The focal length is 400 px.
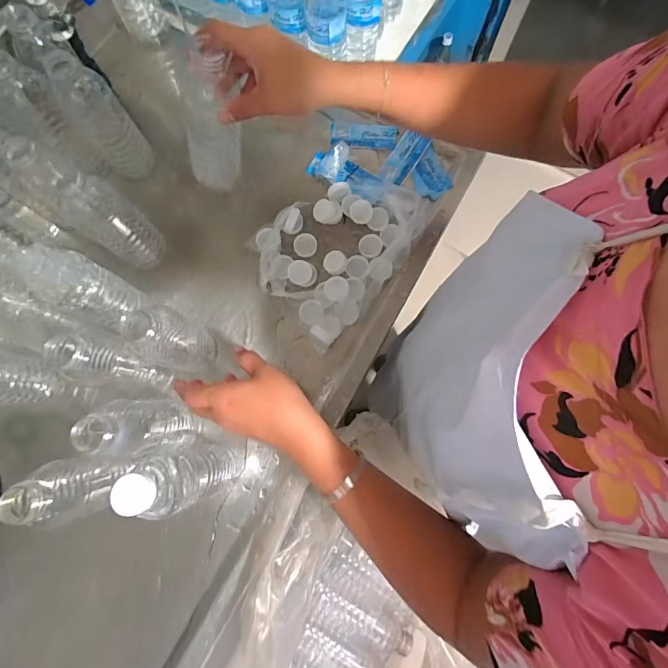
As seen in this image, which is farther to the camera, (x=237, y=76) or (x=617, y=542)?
(x=237, y=76)

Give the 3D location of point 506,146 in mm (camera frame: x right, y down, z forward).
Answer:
(176, -192, 394)

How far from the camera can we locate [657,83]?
246mm

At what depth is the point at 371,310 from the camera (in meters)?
0.52

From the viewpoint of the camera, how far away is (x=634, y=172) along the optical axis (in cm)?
22.1

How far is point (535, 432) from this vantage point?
0.22 metres

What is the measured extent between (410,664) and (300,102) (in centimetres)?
77.2

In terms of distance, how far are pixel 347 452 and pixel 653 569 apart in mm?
231

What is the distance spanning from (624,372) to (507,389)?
5.3 cm

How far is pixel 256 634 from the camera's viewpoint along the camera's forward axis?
16.48 inches

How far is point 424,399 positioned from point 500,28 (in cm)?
148.0

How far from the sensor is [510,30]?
1.27 meters

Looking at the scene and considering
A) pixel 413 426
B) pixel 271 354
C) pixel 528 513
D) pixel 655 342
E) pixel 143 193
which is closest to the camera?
pixel 655 342

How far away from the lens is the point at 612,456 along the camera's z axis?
0.598ft

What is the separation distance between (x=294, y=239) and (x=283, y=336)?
5.34 inches

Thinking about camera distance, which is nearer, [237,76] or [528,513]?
[528,513]

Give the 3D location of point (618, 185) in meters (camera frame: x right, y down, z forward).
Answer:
(0.170, -0.089, 0.229)

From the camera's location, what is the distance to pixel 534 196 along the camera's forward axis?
28.9 centimetres

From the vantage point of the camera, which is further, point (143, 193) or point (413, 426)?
point (143, 193)

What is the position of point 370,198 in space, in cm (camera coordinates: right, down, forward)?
(5.0, -18.8, 54.0)

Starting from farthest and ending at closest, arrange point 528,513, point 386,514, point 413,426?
point 413,426, point 386,514, point 528,513

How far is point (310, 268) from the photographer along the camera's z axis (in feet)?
1.73

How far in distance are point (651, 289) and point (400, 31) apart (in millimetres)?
678
